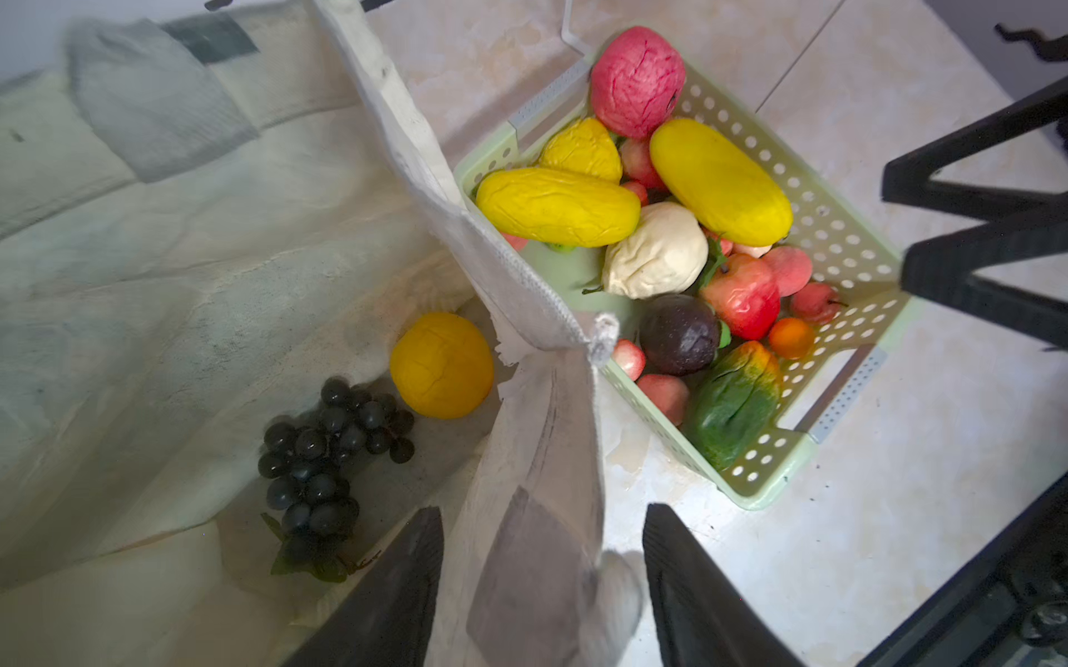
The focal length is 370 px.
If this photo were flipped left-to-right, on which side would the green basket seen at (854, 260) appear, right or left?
left
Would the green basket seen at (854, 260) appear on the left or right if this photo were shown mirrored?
left
